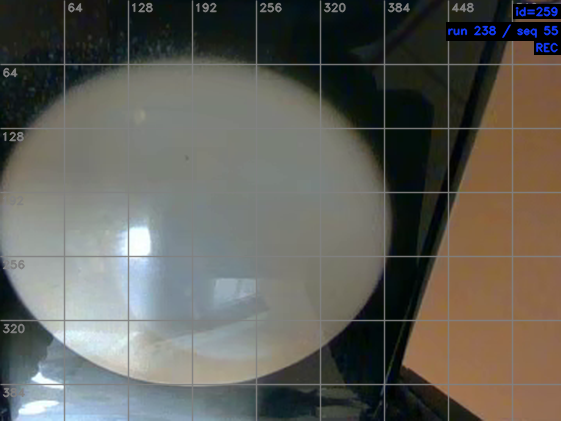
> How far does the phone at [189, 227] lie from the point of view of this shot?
About 7.5 cm
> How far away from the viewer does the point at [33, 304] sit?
About 7.8 cm
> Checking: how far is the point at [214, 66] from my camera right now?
About 6.6 cm
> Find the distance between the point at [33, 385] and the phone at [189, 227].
About 4.6 cm
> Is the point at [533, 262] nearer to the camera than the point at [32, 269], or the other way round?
The point at [32, 269]
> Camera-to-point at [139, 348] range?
About 8.5 cm
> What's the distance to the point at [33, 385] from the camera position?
About 8.8 cm
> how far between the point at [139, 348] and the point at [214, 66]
About 4.9 cm
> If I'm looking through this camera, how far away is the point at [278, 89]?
About 6.9 cm
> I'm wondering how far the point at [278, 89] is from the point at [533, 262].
About 86.7 cm
